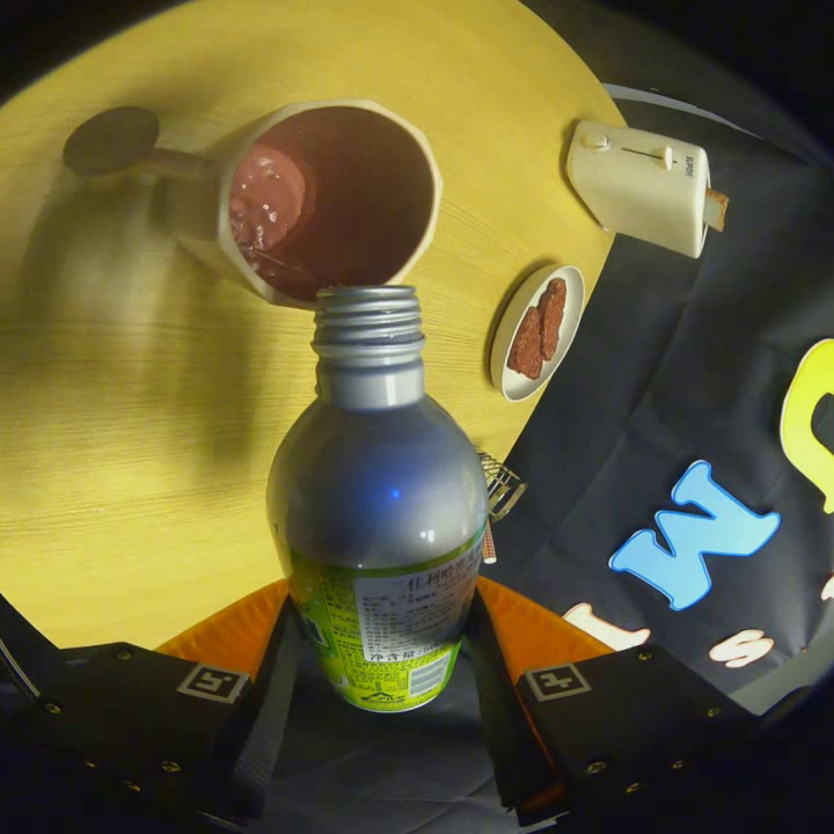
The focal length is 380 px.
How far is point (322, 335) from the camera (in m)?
0.085
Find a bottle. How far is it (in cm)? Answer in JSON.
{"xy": [378, 487], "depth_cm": 8.2}
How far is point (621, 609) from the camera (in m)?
0.663
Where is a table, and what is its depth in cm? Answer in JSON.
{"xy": [80, 440], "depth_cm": 17.6}
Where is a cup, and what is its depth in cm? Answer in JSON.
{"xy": [323, 197], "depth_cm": 15.2}
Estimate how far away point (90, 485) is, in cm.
19.2
